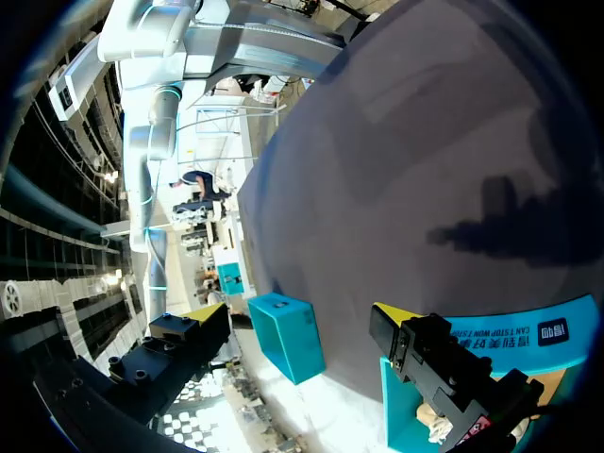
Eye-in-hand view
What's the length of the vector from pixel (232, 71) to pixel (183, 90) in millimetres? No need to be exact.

I'd say 231 millimetres.

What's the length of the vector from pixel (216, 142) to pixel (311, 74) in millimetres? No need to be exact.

I'd say 3641 millimetres.

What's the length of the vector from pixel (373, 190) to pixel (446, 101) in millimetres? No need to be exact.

I'd say 236 millimetres.

